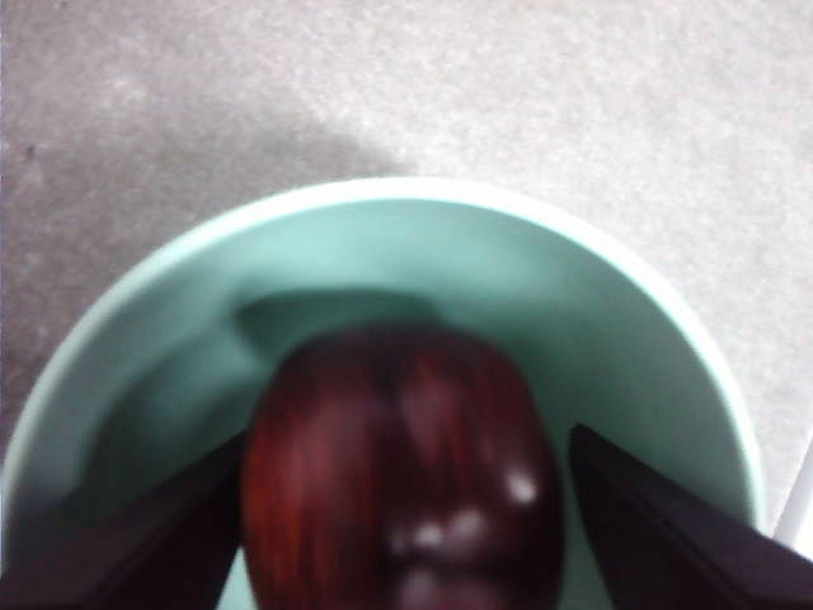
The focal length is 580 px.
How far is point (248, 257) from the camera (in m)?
0.102
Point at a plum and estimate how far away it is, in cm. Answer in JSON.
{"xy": [400, 475], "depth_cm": 8.3}
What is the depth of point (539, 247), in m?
0.108
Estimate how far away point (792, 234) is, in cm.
17.6
